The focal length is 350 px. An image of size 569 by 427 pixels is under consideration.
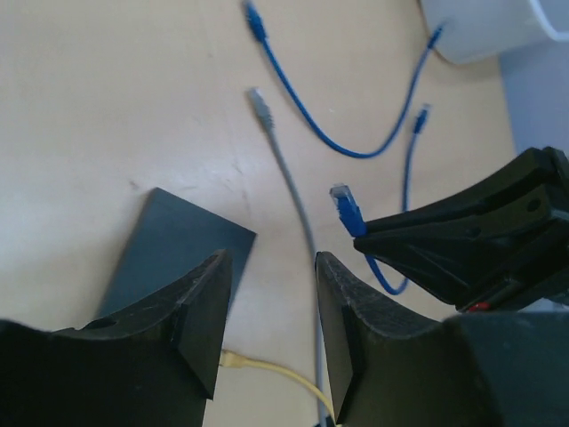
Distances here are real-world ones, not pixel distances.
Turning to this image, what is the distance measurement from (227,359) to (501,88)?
0.70m

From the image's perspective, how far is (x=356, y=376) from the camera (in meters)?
0.07

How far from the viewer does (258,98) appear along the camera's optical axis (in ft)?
1.14

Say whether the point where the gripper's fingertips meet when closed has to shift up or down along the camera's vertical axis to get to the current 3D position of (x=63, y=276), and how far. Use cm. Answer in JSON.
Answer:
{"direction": "down", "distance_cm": 2.7}

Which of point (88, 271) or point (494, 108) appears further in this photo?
point (494, 108)

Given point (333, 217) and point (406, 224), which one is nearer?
point (406, 224)

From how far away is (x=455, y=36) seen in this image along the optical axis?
50.0cm

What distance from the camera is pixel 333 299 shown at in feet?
0.33

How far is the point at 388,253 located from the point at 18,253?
0.26 meters

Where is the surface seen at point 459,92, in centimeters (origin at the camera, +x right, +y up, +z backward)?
(28.8, 21.1, -57.8)

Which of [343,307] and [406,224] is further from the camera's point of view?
[406,224]

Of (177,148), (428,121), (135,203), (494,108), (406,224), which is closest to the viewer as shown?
(406,224)

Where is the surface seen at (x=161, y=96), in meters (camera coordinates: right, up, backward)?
(-0.111, 0.107, -0.304)

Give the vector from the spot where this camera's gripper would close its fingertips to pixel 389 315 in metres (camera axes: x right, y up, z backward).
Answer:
(0.029, -0.006, 0.071)

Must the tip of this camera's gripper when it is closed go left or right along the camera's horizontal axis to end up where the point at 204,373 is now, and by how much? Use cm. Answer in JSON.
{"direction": "left", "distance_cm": 2.0}

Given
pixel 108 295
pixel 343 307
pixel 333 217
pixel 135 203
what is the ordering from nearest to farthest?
pixel 343 307
pixel 108 295
pixel 135 203
pixel 333 217

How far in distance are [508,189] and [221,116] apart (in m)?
0.25

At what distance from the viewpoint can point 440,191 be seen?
1.740 ft

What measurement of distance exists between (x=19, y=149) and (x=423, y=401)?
0.984 ft

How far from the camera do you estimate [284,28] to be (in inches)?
15.10

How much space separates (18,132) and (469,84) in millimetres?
644

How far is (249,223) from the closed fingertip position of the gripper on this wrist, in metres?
0.20

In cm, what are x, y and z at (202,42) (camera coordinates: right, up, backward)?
(-8.1, 16.7, -32.8)

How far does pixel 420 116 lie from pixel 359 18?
0.525 ft

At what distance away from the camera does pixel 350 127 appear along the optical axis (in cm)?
43.2

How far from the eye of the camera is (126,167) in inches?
11.26

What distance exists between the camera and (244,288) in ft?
1.11
